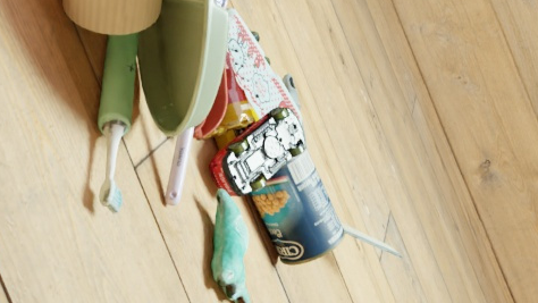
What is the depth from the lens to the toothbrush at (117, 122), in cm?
81.6
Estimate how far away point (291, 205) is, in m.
1.05
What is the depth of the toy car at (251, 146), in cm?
101.8
